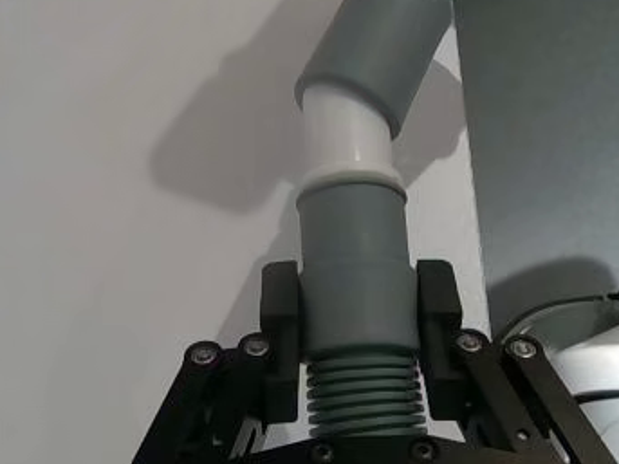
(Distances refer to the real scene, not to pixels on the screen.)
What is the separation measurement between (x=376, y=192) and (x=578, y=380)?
1.561 feet

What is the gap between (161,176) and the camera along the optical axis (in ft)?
0.98

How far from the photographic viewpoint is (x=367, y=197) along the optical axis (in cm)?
15.7

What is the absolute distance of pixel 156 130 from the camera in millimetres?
311

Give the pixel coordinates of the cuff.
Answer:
(379, 44)

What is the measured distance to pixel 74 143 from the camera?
30.7 cm

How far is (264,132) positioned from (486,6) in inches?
36.79

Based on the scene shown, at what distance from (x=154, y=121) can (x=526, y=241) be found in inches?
27.96

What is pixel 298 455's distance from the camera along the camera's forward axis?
0.385 feet

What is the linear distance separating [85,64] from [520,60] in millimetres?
883

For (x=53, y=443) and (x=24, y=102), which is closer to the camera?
(x=53, y=443)

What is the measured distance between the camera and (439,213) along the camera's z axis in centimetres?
26.3

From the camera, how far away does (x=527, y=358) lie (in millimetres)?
140

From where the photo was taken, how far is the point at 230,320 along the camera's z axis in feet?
0.88

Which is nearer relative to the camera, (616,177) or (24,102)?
(24,102)

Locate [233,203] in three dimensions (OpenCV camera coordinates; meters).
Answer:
(-0.031, -0.012, 0.294)

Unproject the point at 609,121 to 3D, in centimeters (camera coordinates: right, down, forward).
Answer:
(44.1, -16.2, 102.3)

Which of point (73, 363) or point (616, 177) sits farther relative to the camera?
point (616, 177)
